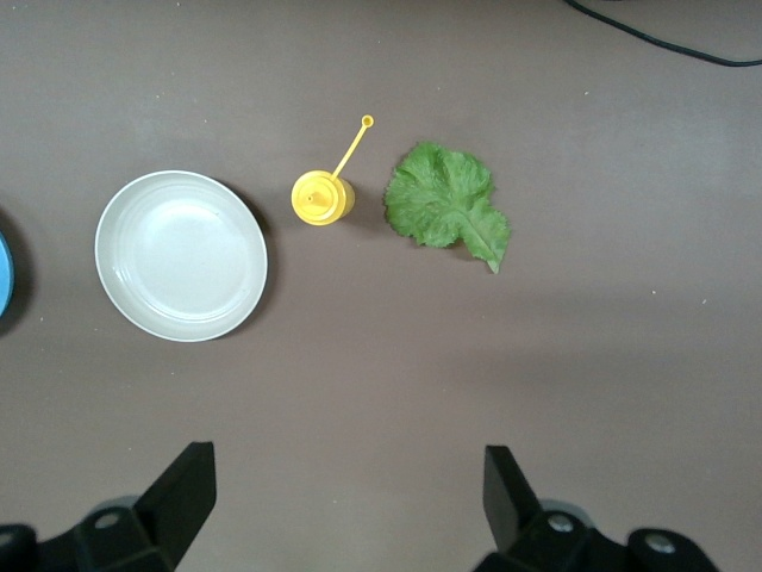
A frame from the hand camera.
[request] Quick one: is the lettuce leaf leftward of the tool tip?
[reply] Nope
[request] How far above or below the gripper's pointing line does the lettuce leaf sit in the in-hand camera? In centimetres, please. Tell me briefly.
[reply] Move 13.1 cm up.
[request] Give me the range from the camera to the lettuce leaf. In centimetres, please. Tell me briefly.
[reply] About 52.2 cm.
